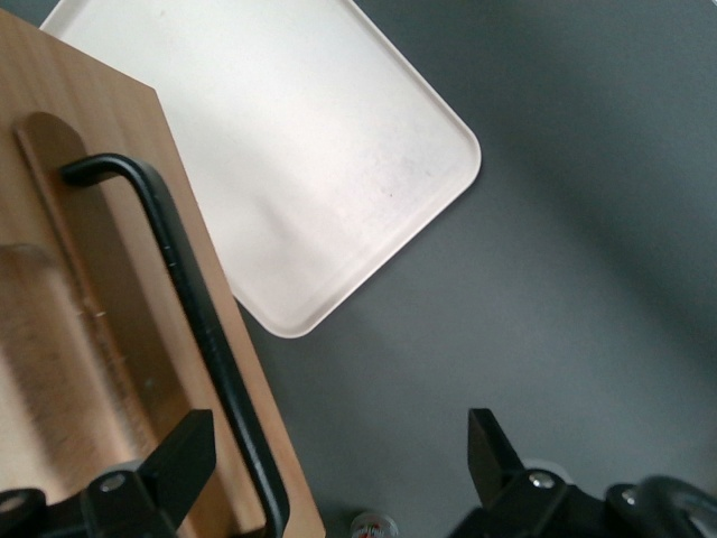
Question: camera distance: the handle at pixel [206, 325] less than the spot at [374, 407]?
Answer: yes

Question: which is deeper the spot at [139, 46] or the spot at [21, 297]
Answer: the spot at [139, 46]

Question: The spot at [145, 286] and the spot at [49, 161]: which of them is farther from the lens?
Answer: the spot at [145, 286]

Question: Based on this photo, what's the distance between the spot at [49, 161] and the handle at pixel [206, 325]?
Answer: around 7.9 centimetres

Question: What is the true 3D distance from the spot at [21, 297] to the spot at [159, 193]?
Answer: around 5.5 centimetres

